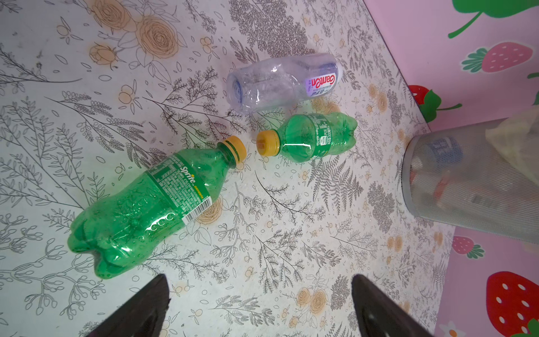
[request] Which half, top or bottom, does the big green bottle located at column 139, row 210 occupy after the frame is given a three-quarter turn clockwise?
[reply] Bottom
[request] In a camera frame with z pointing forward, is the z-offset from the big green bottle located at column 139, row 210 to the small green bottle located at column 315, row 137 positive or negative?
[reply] Positive
